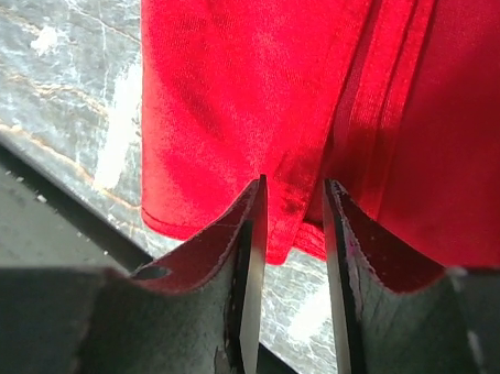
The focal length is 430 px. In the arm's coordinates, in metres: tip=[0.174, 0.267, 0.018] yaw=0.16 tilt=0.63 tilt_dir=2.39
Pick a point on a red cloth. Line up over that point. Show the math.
Red cloth: at (426, 35)
Spot straight below the gripper: (301, 183)
Error right in the image: about 0.038 m
Error up in the image: about 0.054 m
Image right, in the arm's axes = (cos(yaw), sin(yaw)) = (cos(0.16), sin(0.16)) = (0.987, 0.159)
Image up, in the arm's axes = (-sin(yaw), cos(yaw)) = (-0.159, 0.987)
Move = error right * image right + error up * image up = 0.038 * (0.987, 0.159) + 0.054 * (-0.159, 0.987) = (0.029, 0.059) m
New position = tip + move = (0.174, 0.267) + (0.029, 0.059) = (0.203, 0.326) m
Distance to move = sqrt(0.029^2 + 0.059^2) = 0.066 m
Lined up to begin with (within 0.02 m)? 0.066 >= 0.02, so no
